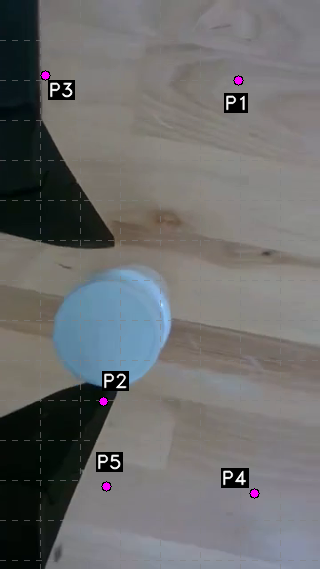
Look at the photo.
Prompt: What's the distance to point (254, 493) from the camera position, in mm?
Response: ~190mm

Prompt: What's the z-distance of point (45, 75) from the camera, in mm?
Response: ~154mm

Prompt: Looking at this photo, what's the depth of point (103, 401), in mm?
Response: ~92mm

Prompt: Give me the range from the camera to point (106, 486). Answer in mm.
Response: ~195mm

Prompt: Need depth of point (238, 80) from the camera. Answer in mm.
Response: ~150mm

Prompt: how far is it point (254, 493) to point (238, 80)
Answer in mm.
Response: ~251mm

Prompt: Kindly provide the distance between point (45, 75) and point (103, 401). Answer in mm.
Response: ~169mm

